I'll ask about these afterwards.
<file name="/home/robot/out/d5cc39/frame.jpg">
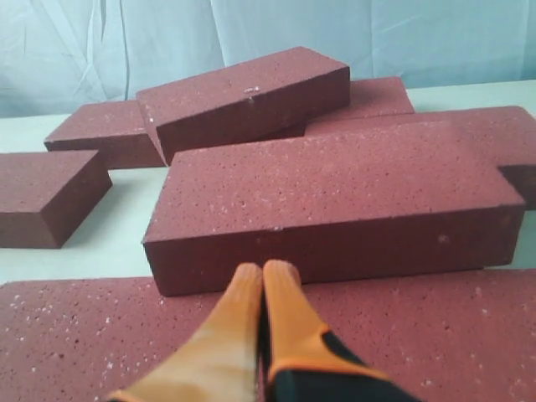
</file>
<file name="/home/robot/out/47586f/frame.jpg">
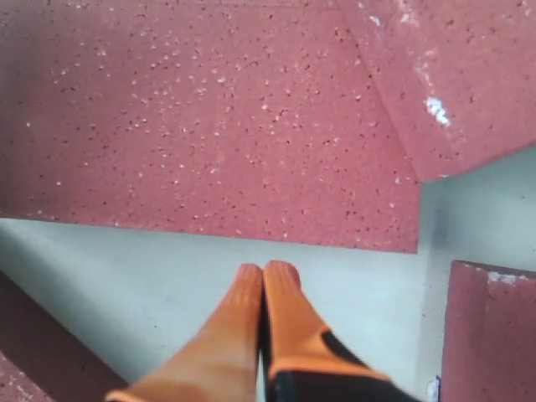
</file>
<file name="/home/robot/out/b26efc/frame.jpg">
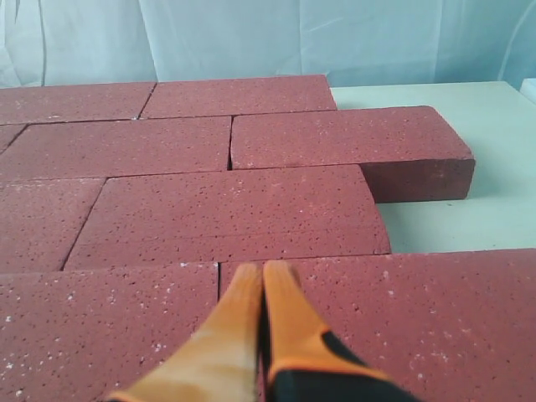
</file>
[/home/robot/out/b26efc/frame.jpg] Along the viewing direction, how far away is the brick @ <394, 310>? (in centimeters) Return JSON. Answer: {"answer_cm": 25.6}
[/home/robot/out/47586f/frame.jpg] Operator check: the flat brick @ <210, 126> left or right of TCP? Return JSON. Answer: {"answer": "left"}
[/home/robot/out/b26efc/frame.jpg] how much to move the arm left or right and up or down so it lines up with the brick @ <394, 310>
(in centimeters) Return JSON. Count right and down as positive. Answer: {"right_cm": 8.0, "down_cm": 9.1}
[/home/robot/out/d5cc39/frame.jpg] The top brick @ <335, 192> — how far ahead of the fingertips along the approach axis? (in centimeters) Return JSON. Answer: {"answer_cm": 16.0}
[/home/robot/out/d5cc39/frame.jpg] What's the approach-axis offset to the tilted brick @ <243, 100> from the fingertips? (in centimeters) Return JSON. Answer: {"answer_cm": 34.5}
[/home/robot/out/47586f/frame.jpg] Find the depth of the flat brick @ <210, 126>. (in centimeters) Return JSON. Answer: {"answer_cm": 19.3}
